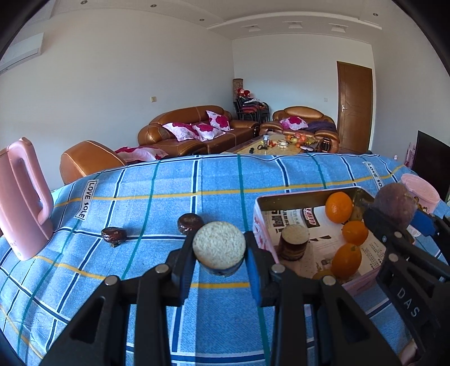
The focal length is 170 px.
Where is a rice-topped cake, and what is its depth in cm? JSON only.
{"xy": [219, 245], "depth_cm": 9.8}
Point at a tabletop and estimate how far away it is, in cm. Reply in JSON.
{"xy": [157, 197], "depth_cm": 28.3}
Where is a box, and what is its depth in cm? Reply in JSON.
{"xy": [260, 225], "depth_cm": 18.8}
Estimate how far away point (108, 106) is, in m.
1.704
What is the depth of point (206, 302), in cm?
14.4
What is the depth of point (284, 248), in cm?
17.5
